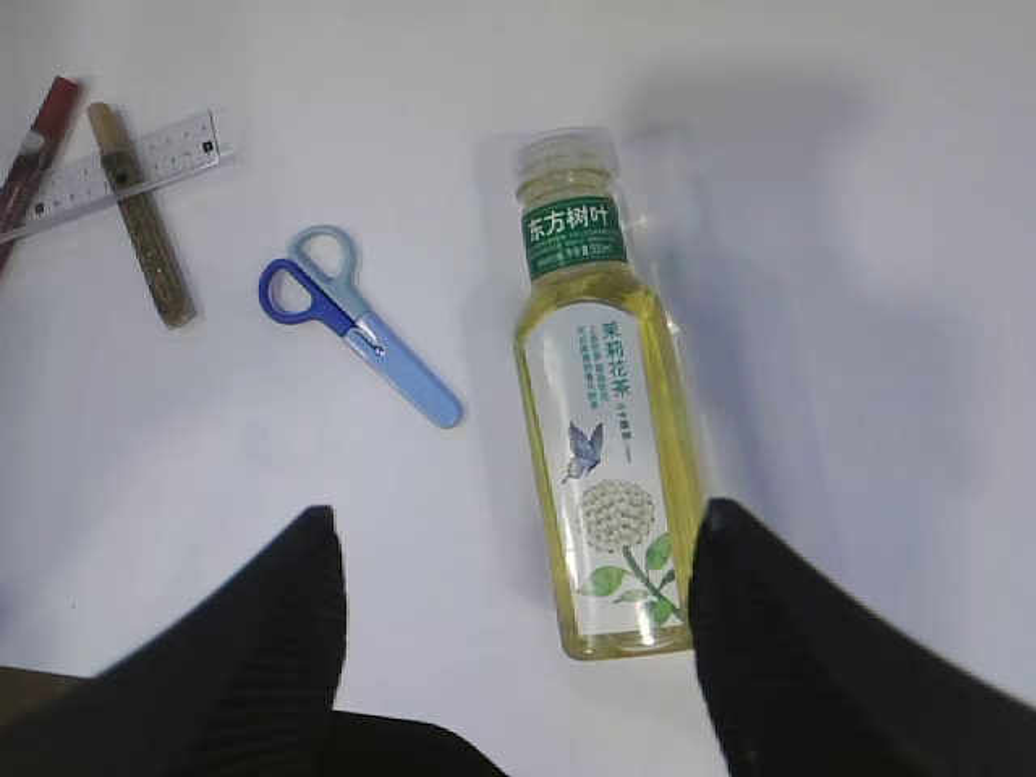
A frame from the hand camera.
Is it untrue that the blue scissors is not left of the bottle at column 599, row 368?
Yes.
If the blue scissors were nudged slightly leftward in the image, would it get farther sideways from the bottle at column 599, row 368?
Yes.
